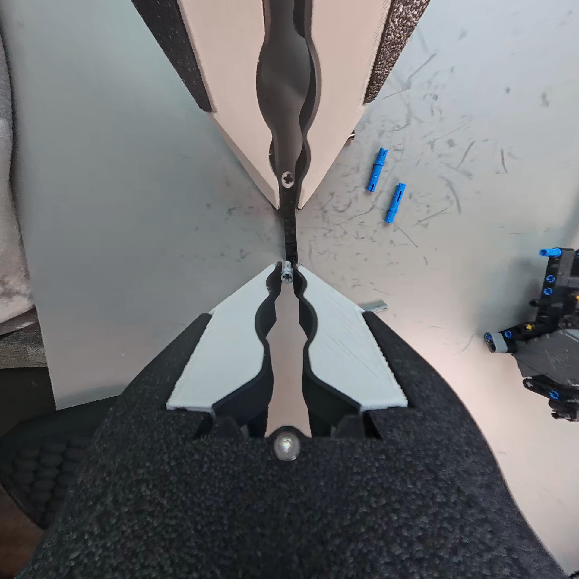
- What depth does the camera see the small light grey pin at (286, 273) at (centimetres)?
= 13.8
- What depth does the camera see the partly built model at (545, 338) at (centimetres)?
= 15.5
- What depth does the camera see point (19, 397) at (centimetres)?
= 27.6
